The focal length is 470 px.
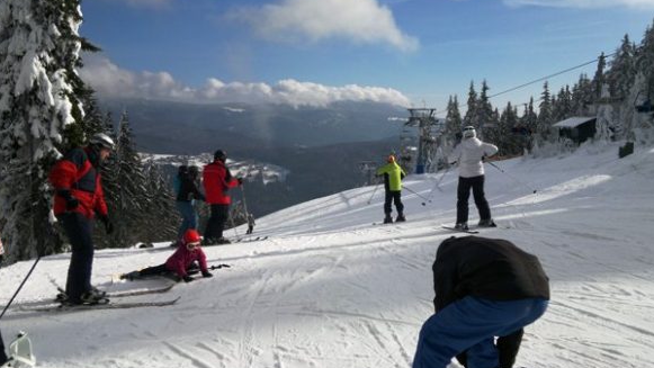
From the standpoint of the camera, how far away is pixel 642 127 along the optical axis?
30757 mm

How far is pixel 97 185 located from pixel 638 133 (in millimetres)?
31330

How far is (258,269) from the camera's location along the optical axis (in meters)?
7.78

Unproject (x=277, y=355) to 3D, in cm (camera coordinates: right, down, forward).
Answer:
(-47, 163, 446)

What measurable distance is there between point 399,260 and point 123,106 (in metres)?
34.8

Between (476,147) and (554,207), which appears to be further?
(554,207)

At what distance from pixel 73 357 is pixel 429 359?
3440mm

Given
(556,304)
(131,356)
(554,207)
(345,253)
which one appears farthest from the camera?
(554,207)

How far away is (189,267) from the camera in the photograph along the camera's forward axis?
7.36 m

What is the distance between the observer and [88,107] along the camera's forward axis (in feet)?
104

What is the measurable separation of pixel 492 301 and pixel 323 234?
9.72 meters

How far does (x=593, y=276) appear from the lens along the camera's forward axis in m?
6.85

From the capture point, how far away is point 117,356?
445 cm

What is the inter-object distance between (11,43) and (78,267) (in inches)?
525

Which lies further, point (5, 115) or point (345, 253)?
point (5, 115)

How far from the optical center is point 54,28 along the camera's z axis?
51.5ft

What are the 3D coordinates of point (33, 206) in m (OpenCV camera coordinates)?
(-10.47, 0.80, 16.55)

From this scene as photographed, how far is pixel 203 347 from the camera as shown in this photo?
4.66 m

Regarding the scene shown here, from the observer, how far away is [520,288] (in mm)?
2738

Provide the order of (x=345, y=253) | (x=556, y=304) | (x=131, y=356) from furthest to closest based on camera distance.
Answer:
(x=345, y=253) → (x=556, y=304) → (x=131, y=356)

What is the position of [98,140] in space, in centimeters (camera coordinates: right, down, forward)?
(-283, -54, 576)

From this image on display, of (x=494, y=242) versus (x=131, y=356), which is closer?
(x=494, y=242)

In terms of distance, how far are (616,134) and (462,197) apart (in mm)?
34342
